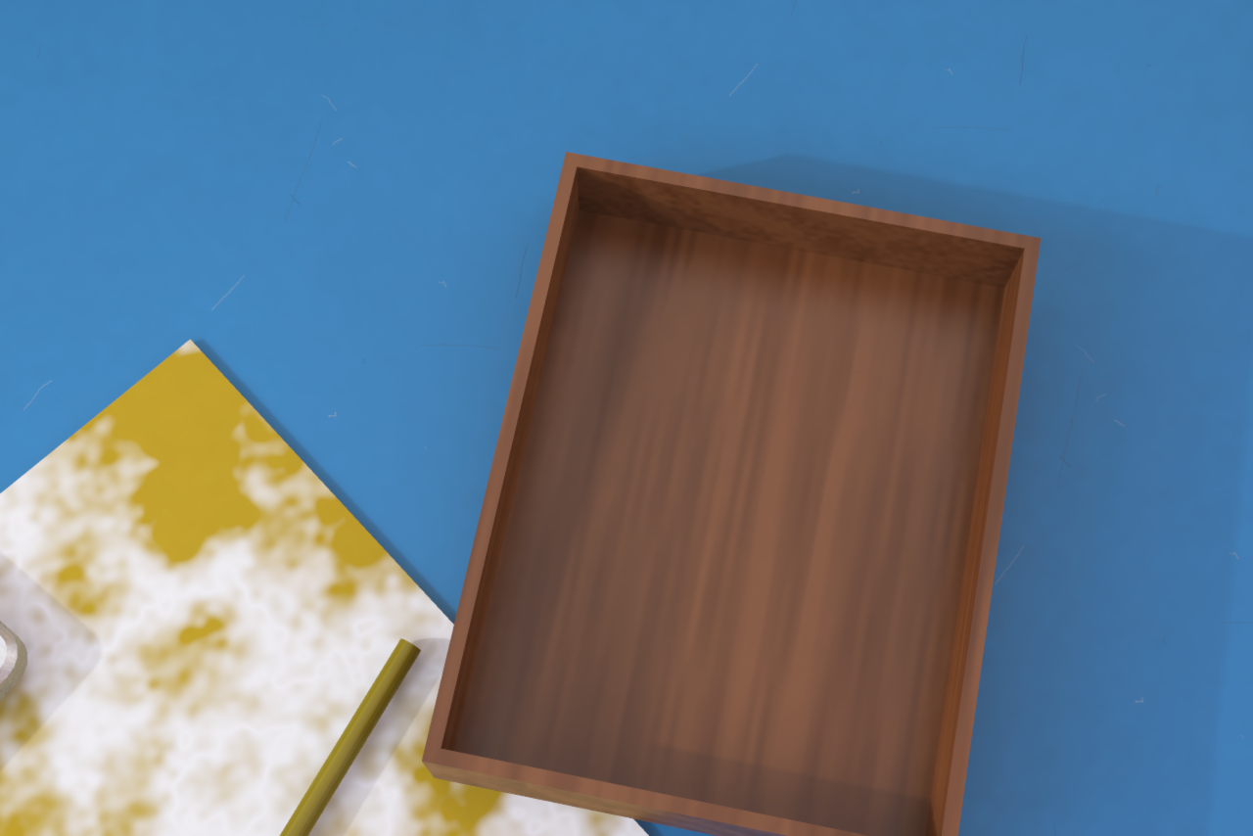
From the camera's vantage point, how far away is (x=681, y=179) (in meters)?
0.47

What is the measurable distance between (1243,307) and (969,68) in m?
0.10

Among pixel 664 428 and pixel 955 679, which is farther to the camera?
pixel 664 428

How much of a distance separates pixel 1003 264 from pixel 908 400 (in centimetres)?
4.3

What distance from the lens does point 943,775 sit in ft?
1.41

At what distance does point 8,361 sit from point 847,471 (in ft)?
0.74

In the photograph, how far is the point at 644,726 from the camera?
44.9cm

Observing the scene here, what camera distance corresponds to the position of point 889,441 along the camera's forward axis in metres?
0.47

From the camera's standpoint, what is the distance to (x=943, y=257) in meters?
0.48

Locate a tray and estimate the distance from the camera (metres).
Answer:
(741, 512), 0.467 metres

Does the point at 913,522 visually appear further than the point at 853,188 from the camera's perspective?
No

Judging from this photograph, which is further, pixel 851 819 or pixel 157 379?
pixel 157 379

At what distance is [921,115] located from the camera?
1.672 feet

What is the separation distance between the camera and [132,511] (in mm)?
470

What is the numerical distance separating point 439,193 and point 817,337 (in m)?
0.11

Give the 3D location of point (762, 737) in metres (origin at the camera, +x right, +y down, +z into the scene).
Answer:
(0.034, 0.079, 0.448)

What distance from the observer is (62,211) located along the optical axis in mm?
500

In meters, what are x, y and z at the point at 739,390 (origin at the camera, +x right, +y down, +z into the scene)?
(0.030, -0.007, 0.478)
